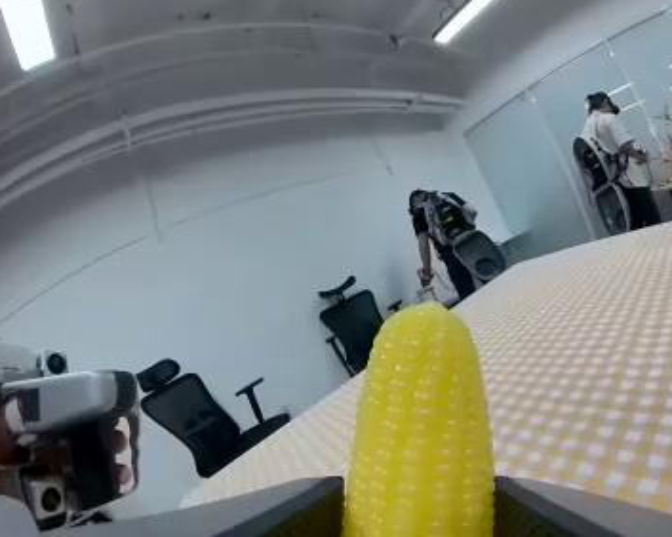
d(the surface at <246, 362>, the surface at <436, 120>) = 4.00 metres
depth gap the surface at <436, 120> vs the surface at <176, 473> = 2.18 metres
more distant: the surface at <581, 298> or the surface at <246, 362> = the surface at <246, 362>
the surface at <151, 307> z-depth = 2.15 metres
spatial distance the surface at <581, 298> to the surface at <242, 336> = 2.32 metres
